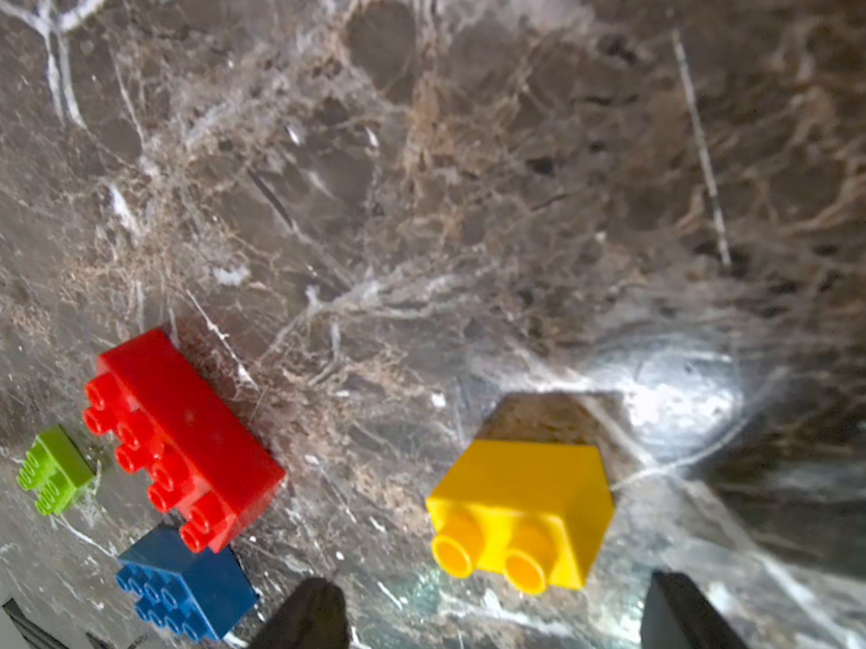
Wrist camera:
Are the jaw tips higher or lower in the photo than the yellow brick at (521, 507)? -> In the photo, the jaw tips appear lower than the yellow brick at (521, 507).
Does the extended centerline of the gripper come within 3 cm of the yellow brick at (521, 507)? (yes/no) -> Yes.
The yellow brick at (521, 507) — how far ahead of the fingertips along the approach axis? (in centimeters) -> The yellow brick at (521, 507) is 1.1 cm ahead.
